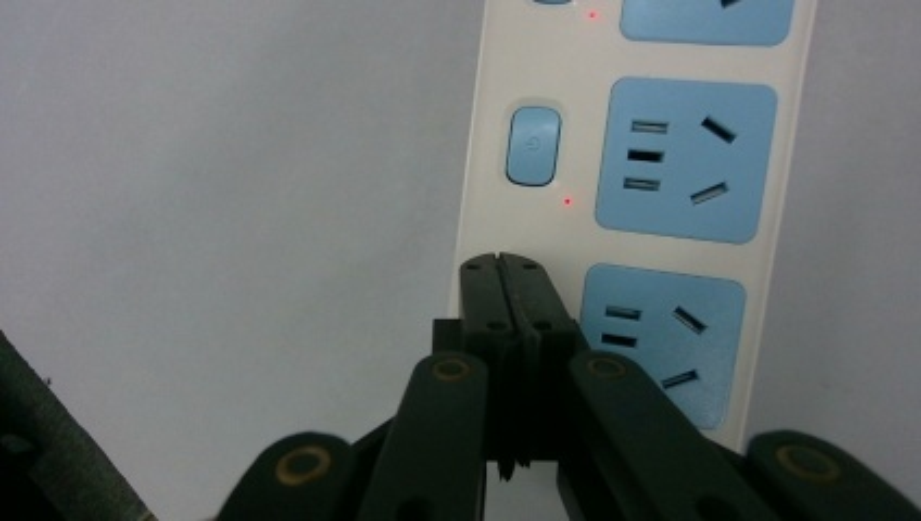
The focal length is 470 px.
will need to grip the blue switch at <528, 163>, how wide is it -> 0.4 in.
From where this photo was taken, how far away is the blue switch at <528, 163>? -> 4.4 in.
Checking: how far is the blue switch at <528, 163> from the glossy white power strip at <557, 55>? -> 1.0 in.
Give me the longest visible dimension of the blue switch at <528, 163>. -> 0.7 in.
